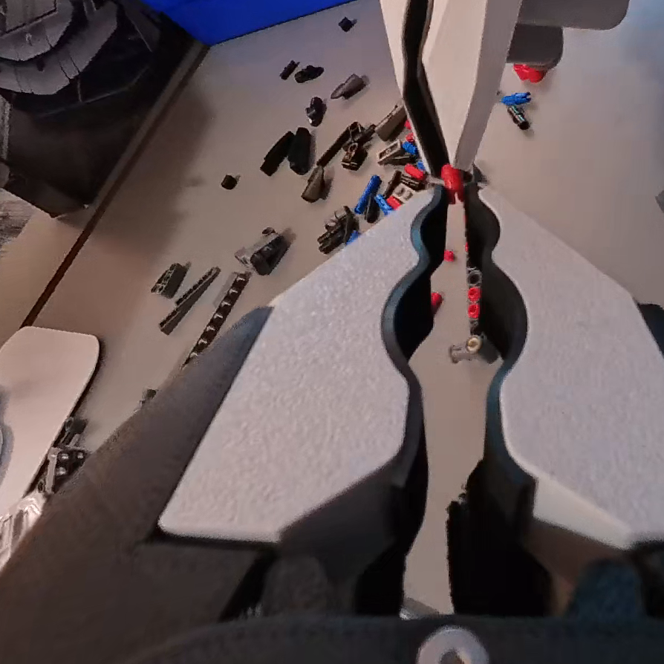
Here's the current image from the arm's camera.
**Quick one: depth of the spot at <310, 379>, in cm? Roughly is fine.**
The spot at <310, 379> sits about 9 centimeters away.

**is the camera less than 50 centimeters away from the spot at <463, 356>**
yes

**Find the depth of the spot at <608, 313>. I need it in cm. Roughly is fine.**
Depth: 9 centimeters.

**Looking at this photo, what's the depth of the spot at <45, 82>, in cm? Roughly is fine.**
Depth: 56 centimeters.

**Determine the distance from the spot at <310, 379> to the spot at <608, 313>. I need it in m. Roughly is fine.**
roughly 0.05 meters

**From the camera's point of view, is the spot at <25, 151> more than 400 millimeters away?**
yes

